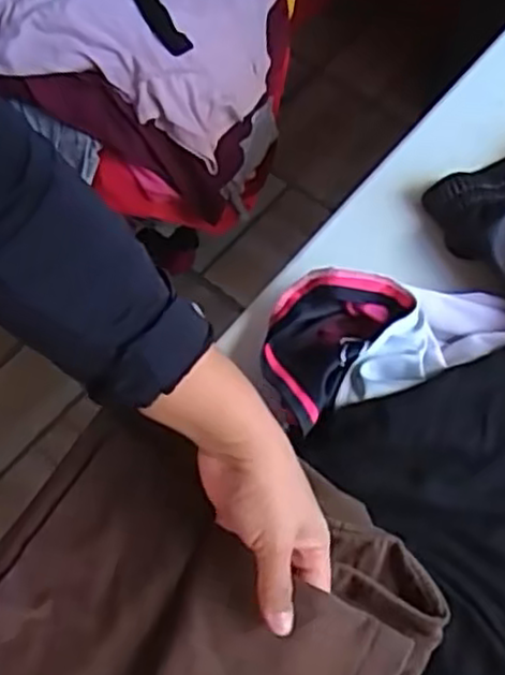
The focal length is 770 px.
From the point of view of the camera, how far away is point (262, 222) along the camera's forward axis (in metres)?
1.545

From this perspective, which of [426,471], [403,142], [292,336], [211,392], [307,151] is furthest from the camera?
[307,151]

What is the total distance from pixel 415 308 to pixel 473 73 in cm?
30.4

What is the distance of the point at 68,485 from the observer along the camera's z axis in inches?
20.70

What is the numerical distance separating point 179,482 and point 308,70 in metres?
1.250

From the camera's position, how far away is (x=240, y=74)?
3.331 ft

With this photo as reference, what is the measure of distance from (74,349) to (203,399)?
0.078m

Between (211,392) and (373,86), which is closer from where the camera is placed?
(211,392)

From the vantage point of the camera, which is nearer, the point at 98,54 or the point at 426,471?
the point at 426,471

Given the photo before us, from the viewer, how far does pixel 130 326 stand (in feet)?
1.286

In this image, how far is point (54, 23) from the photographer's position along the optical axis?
0.915 m

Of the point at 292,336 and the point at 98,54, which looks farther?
the point at 98,54

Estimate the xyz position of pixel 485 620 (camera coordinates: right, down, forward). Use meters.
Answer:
(0.147, 0.180, 0.517)

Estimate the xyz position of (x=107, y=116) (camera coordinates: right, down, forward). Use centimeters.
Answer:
(-18.9, -28.9, 97.3)

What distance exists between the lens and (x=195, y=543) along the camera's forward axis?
503mm

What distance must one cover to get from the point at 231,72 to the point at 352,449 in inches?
25.45

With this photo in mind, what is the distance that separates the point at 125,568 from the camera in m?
0.503

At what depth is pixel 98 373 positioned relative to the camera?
1.326 feet

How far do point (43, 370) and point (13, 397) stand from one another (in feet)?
0.228

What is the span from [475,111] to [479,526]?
0.418 metres

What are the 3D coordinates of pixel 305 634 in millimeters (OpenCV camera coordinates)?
(31, 181, 485)

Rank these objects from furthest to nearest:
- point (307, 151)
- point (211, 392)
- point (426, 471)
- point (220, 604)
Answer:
point (307, 151)
point (426, 471)
point (220, 604)
point (211, 392)

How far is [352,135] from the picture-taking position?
153.9 centimetres
